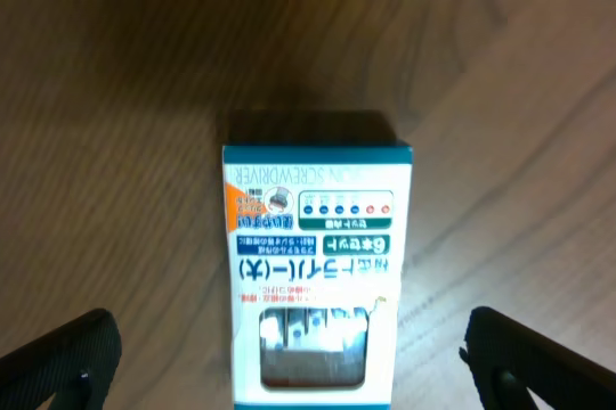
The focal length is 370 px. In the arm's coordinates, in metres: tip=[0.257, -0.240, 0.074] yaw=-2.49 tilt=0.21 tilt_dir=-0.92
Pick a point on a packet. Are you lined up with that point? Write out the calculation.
Packet: at (313, 273)
Going straight down, the gripper lands at: (285, 257)
Error right in the image ~ 0.012 m
Error up in the image ~ -0.006 m
Image right, in the arm's axes = (cos(yaw), sin(yaw)) = (cos(-2.49), sin(-2.49)) = (-0.795, -0.606)
Image up, in the arm's axes = (-sin(yaw), cos(yaw)) = (0.606, -0.795)
Move = error right * image right + error up * image up = 0.012 * (-0.795, -0.606) + (-0.006) * (0.606, -0.795) = (-0.013, -0.003) m
Goal = tip + move = (0.257, -0.240) + (-0.013, -0.003) = (0.244, -0.243) m
Length of the move = sqrt((-0.013)**2 + (-0.003)**2) = 0.013 m
Lined up (within 0.02 m)? 0.013 < 0.02, so yes
